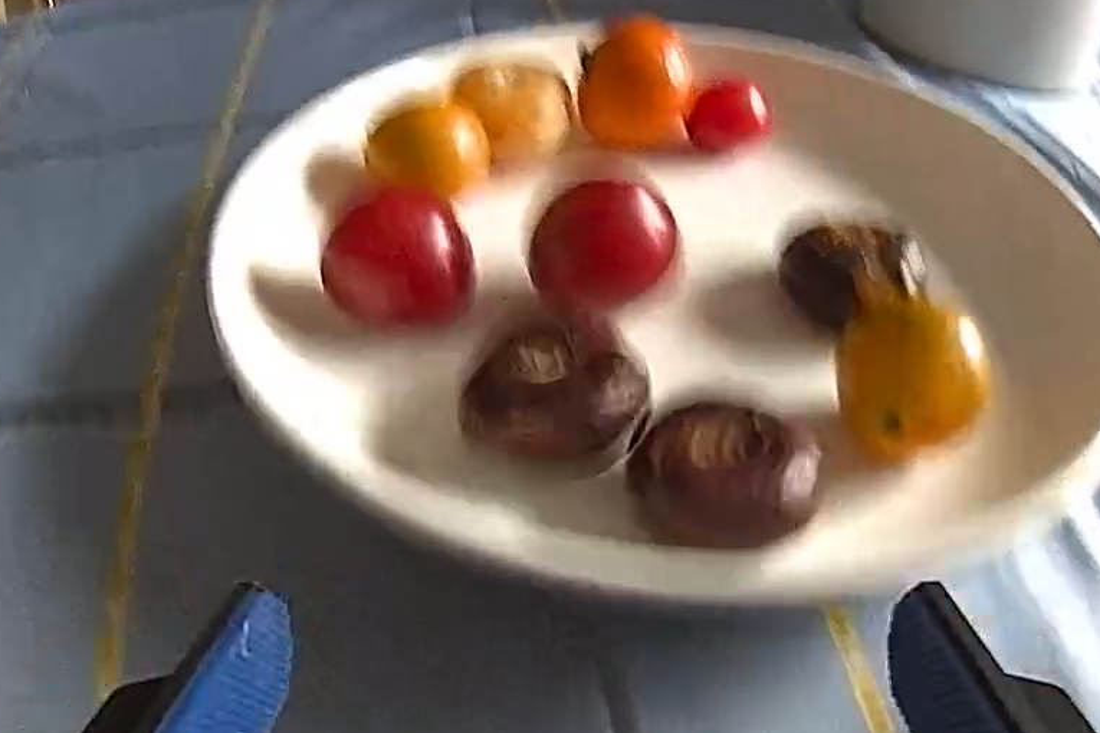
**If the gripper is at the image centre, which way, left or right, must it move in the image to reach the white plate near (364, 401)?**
left

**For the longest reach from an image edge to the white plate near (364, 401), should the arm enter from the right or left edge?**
right

